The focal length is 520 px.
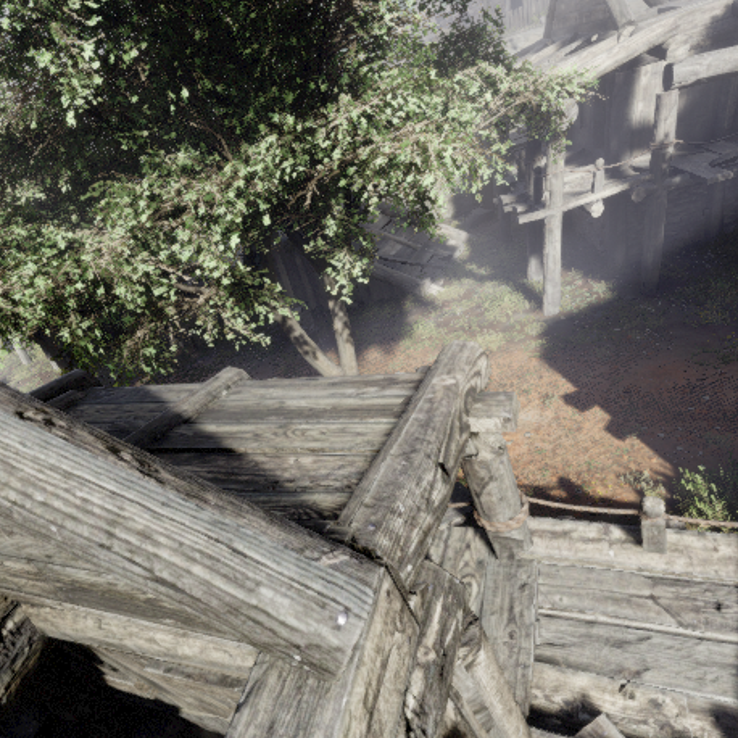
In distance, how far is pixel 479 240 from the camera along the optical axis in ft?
70.9

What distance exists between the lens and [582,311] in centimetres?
1423

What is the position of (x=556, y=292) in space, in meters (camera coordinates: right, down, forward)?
(5.02, -1.98, 14.47)

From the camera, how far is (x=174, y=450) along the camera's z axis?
11.7 feet

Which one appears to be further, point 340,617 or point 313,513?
point 313,513

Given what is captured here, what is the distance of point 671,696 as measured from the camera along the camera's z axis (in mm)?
4075

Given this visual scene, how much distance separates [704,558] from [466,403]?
331 cm

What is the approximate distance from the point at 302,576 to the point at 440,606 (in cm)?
87

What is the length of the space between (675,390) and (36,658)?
442 inches

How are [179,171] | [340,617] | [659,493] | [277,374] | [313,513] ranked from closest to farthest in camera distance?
[340,617] → [313,513] → [179,171] → [659,493] → [277,374]

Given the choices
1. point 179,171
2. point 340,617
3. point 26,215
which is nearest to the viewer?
point 340,617

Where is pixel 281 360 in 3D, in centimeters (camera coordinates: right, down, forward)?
(-308, -24, 1789)

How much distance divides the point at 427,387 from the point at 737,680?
360 centimetres

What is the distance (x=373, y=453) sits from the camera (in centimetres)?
304

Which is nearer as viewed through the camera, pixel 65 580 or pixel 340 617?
pixel 340 617

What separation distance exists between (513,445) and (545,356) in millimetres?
3324

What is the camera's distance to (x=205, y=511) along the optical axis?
5.55 feet

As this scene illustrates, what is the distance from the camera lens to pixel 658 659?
14.2ft

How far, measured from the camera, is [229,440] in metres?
3.51

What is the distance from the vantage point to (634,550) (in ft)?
16.6

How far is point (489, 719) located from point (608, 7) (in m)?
17.2

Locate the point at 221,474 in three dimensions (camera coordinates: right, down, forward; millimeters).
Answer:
(-931, 672, 3147)

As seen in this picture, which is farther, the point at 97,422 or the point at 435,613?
the point at 97,422
